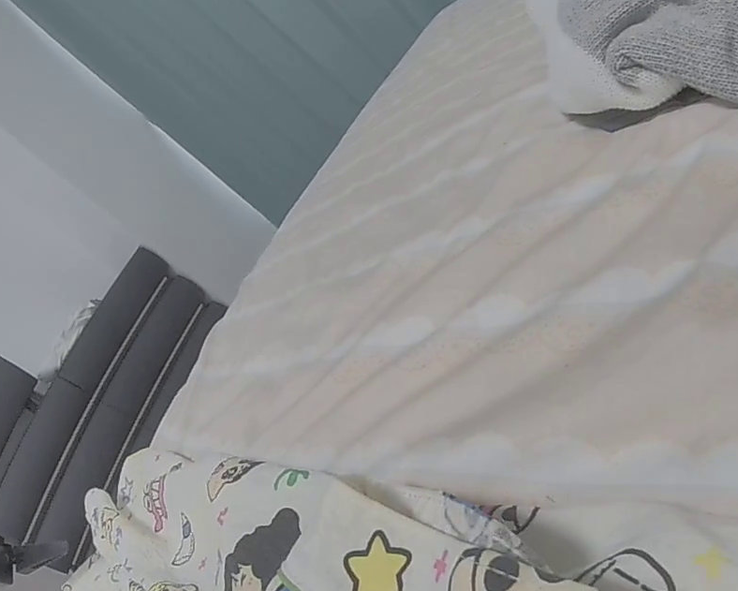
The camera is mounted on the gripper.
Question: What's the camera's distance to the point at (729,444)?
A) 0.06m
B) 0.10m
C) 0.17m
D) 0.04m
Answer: B)

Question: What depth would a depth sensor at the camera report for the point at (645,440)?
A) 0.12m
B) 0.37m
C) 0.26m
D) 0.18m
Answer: A)

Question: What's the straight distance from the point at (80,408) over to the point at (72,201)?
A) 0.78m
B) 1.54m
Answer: A)

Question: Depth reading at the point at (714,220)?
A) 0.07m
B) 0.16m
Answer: B)

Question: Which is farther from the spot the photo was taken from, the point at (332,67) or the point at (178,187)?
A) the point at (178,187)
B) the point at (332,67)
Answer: A)

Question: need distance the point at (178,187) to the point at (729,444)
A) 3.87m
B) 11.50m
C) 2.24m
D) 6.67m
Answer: C)

